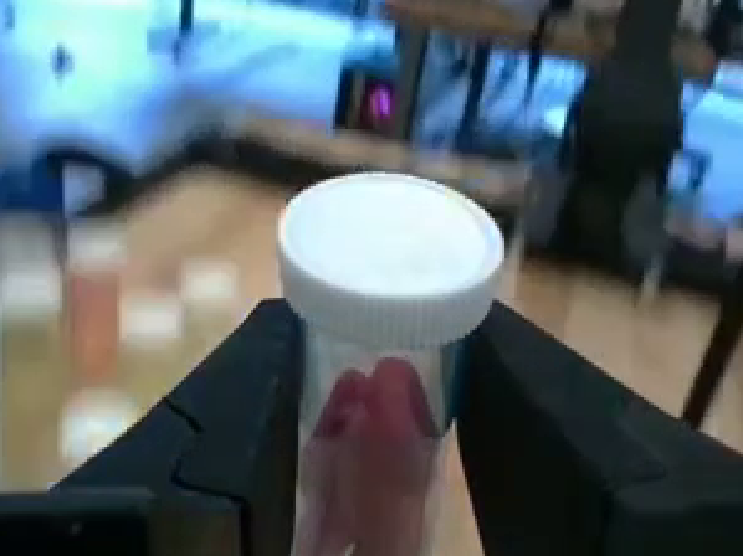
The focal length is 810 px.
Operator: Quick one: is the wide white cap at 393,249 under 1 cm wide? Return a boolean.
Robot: False
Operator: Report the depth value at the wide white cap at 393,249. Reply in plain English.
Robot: It's about 9 cm away.
